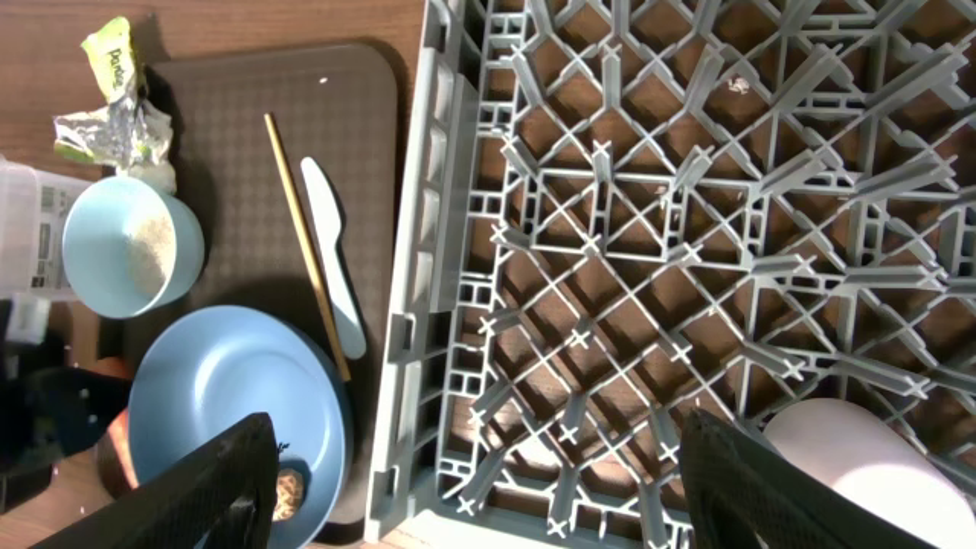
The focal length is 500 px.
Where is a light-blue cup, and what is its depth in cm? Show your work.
Position in the image: (119, 200)
Edges: (67, 221), (191, 283)
Apparent size = √((191 − 67)² + (283 − 221)²) = 139 px
Actual size ≈ 12.2 cm
Distance = focal length × actual size / apparent size = 500 × 12.2 / 139 = 43.9 cm
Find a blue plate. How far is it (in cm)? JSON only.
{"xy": [232, 366], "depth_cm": 43.1}
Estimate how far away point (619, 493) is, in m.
0.350
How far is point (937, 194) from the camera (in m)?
0.295
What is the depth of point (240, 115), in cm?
44.4
